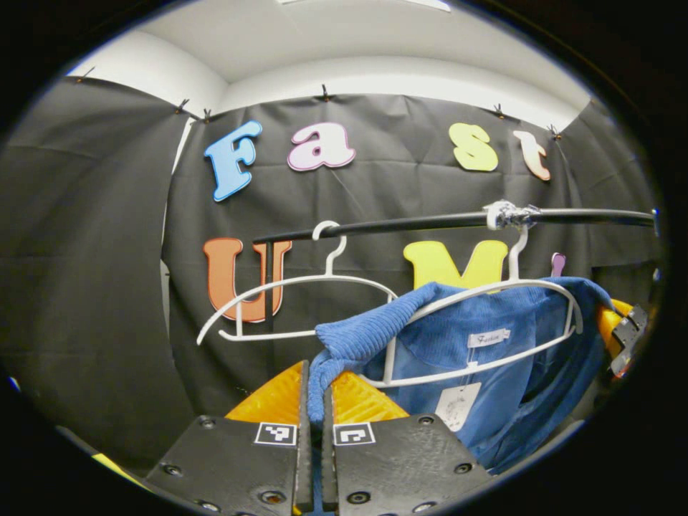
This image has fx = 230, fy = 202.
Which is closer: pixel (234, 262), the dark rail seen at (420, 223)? dark rail seen at (420, 223)
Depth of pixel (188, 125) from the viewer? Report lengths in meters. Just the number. 0.641
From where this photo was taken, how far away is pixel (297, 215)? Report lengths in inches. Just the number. 24.3
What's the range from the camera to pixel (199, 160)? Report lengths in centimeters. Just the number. 64.1
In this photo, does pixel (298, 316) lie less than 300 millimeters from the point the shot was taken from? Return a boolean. false
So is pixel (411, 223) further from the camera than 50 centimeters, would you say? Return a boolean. false
